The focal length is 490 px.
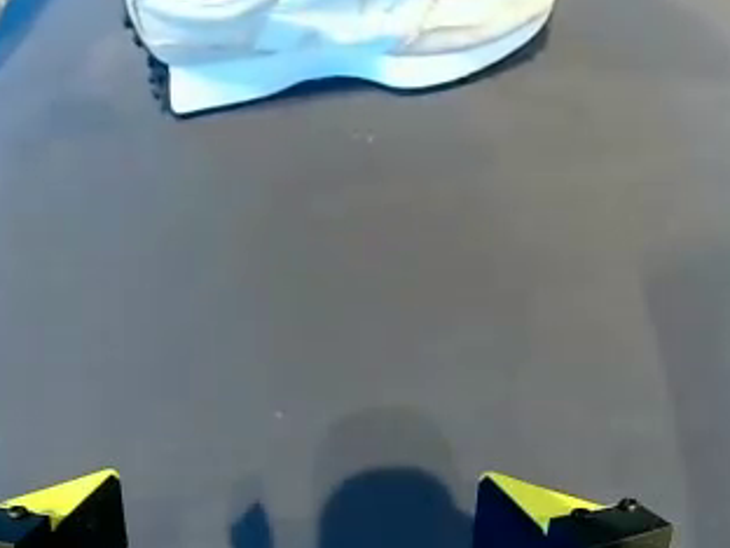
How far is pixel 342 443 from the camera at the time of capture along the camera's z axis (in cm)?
23.5

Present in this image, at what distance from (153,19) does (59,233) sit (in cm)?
15.5

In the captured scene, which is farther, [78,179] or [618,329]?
[78,179]

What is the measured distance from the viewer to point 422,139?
0.966ft

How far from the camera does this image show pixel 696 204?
0.894 feet

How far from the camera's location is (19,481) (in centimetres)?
22.8

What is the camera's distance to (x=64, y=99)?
1.085 ft

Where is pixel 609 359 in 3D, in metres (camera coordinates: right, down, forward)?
(0.135, 0.044, 0.243)

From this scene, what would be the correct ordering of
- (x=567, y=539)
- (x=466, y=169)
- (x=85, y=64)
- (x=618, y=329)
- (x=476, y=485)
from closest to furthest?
(x=567, y=539)
(x=476, y=485)
(x=618, y=329)
(x=466, y=169)
(x=85, y=64)

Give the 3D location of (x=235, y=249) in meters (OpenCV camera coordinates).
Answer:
(-0.074, -0.014, 0.274)

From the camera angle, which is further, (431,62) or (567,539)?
(431,62)

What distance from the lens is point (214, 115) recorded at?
12.21 inches

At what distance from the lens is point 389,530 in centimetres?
21.9

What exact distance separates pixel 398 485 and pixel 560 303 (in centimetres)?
12.9

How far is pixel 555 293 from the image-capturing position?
10.13 inches

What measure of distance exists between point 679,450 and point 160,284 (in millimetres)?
315

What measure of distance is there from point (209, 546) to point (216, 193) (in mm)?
204

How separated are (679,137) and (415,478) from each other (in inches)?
11.42

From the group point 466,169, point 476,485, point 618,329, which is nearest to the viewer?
point 476,485

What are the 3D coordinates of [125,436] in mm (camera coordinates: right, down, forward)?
(-131, 90, 239)

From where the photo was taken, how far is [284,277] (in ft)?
0.876

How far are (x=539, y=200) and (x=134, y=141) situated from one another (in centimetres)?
26.8
